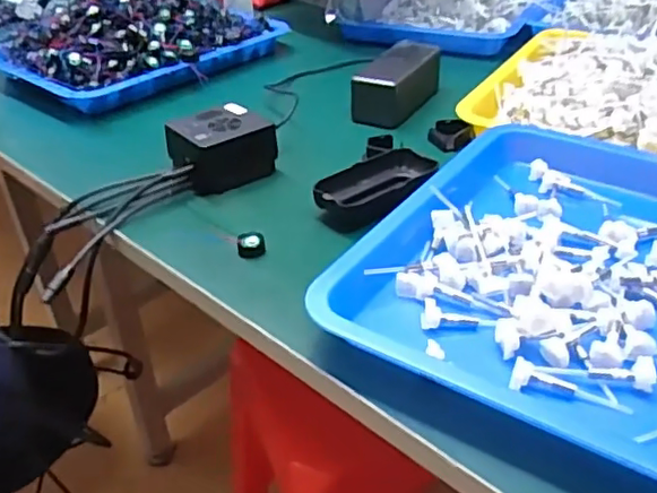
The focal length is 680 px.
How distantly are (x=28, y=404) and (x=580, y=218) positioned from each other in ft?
2.10

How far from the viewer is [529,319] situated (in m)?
0.40

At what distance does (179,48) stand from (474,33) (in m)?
0.37

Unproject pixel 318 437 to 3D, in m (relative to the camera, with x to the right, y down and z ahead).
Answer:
(-0.010, 0.189, 0.670)

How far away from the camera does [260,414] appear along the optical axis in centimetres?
75.8

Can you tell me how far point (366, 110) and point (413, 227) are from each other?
0.23 meters

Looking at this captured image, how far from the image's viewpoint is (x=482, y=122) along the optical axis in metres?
0.65

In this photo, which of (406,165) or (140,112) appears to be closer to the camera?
(406,165)

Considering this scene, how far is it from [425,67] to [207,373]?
2.357 feet

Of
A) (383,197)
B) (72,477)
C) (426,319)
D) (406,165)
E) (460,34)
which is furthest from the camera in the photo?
(72,477)

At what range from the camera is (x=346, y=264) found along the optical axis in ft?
1.45

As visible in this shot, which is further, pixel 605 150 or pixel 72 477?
pixel 72 477

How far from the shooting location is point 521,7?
92.1cm

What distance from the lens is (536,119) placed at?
65.9 cm

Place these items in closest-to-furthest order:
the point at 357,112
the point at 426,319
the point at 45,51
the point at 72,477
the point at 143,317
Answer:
the point at 426,319, the point at 357,112, the point at 45,51, the point at 143,317, the point at 72,477

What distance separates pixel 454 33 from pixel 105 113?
0.44 metres

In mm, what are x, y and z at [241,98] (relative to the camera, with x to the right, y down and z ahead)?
(-100, -170, 776)

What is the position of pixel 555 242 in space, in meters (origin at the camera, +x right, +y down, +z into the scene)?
(0.163, -0.003, 0.484)

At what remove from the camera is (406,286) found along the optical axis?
1.504 ft

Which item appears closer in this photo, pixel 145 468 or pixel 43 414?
pixel 43 414

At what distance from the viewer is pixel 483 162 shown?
1.979ft

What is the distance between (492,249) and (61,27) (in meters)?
0.59

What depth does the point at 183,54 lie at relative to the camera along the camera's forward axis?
78.6 cm
